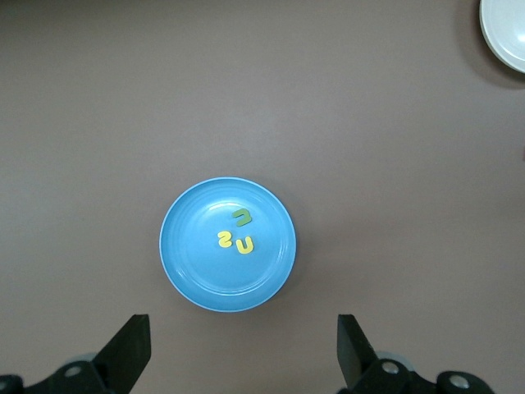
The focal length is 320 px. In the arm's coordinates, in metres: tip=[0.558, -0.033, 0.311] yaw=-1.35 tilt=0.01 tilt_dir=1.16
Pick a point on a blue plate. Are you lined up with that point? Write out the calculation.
Blue plate: pixel (226, 244)
Spot straight below the gripper: (259, 225)
Gap right in the image ≈ -0.049 m
Gap up in the image ≈ -0.028 m
Image right, in the arm's axes = (cos(yaw), sin(yaw)) = (cos(-1.35), sin(-1.35)) = (0.219, -0.976)
Image up, in the arm's axes = (-sin(yaw), cos(yaw)) = (0.976, 0.219)
Move = gap right · image right + gap up · image up = -0.049 · (0.219, -0.976) + (-0.028) · (0.976, 0.219) = (-0.038, 0.042) m
Goal = tip + move = (0.558, -0.033) + (-0.038, 0.042) = (0.520, 0.009) m
Length of the move = √((-0.038)² + 0.042²) = 0.057 m
Lined up (within 0.02 m)? 0.057 ≥ 0.02, so no
